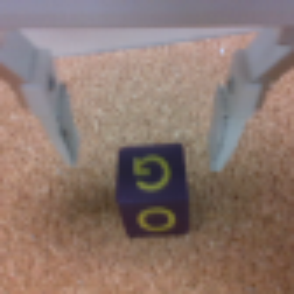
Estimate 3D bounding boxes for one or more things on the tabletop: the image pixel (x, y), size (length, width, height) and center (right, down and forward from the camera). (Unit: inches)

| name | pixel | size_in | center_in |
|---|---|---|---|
| purple letter cube | [152, 194] | [1.4, 1.3, 1.4] | [0.2, 1.0, 7.7] |

